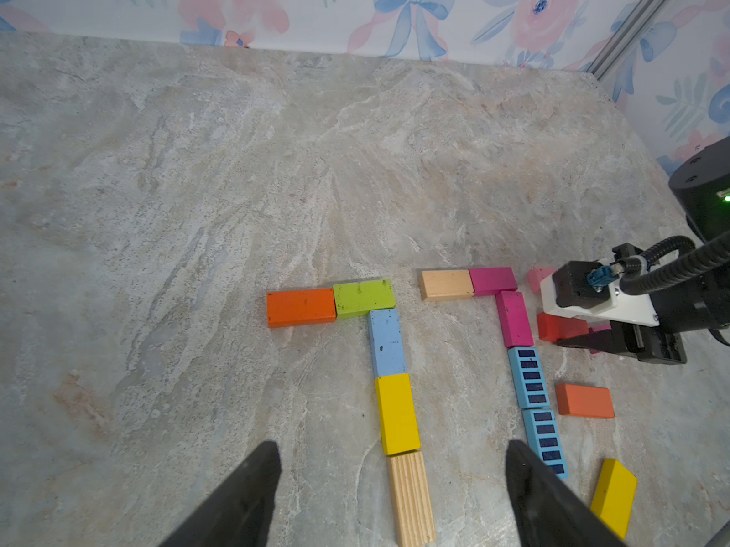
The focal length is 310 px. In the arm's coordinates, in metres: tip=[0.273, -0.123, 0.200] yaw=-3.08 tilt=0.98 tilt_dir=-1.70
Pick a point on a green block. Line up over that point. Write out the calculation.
Green block: pixel (362, 297)
Spot straight below the gripper: (334, 450)
Offset right in the image ≈ 0.015 m
Offset up in the image ≈ 0.127 m
Image right, in the arm's axes = (cos(yaw), sin(yaw)) = (cos(-3.08), sin(-3.08)) = (-0.998, -0.062)
Image up, in the arm's axes = (-sin(yaw), cos(yaw)) = (0.062, -0.998)
Move = offset right · image right + offset up · image up = 0.015 · (-0.998, -0.062) + 0.127 · (0.062, -0.998) = (-0.007, -0.128) m
New position = tip + move = (0.273, -0.123) + (-0.007, -0.128) = (0.266, -0.251) m
Distance to move = √((-0.007)² + (-0.128)²) = 0.128 m
Lined up to begin with (within 0.02 m)? 0.128 ≥ 0.02, so no
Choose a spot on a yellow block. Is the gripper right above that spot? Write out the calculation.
Yellow block: pixel (617, 483)
Spot straight below the gripper: (334, 450)
Offset right in the image ≈ 0.278 m
Offset up in the image ≈ -0.028 m
Image right, in the arm's axes = (cos(yaw), sin(yaw)) = (cos(-3.08), sin(-3.08)) = (-0.998, -0.062)
Image up, in the arm's axes = (-sin(yaw), cos(yaw)) = (0.062, -0.998)
Move = offset right · image right + offset up · image up = 0.278 · (-0.998, -0.062) + (-0.028) · (0.062, -0.998) = (-0.279, 0.011) m
New position = tip + move = (0.273, -0.123) + (-0.279, 0.011) = (-0.006, -0.112) m
Distance to move = √((-0.279)² + 0.011²) = 0.279 m
Lined up (within 0.02 m)? 0.279 ≥ 0.02, so no
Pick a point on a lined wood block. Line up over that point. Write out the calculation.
Lined wood block: pixel (411, 496)
Spot straight below the gripper: (334, 450)
Offset right in the image ≈ 0.063 m
Offset up in the image ≈ -0.031 m
Image right, in the arm's axes = (cos(yaw), sin(yaw)) = (cos(-3.08), sin(-3.08)) = (-0.998, -0.062)
Image up, in the arm's axes = (-sin(yaw), cos(yaw)) = (0.062, -0.998)
Move = offset right · image right + offset up · image up = 0.063 · (-0.998, -0.062) + (-0.031) · (0.062, -0.998) = (-0.065, 0.027) m
New position = tip + move = (0.273, -0.123) + (-0.065, 0.027) = (0.208, -0.096) m
Distance to move = √((-0.065)² + 0.027²) = 0.070 m
Lined up to begin with (within 0.02 m)? 0.070 ≥ 0.02, so no
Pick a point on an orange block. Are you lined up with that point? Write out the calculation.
Orange block: pixel (295, 308)
Spot straight below the gripper: (334, 450)
Offset right in the image ≈ -0.046 m
Offset up in the image ≈ 0.110 m
Image right, in the arm's axes = (cos(yaw), sin(yaw)) = (cos(-3.08), sin(-3.08)) = (-0.998, -0.062)
Image up, in the arm's axes = (-sin(yaw), cos(yaw)) = (0.062, -0.998)
Move = offset right · image right + offset up · image up = -0.046 · (-0.998, -0.062) + 0.110 · (0.062, -0.998) = (0.053, -0.107) m
New position = tip + move = (0.273, -0.123) + (0.053, -0.107) = (0.326, -0.230) m
Distance to move = √(0.053² + (-0.107)²) = 0.119 m
Lined up (within 0.02 m)? 0.119 ≥ 0.02, so no
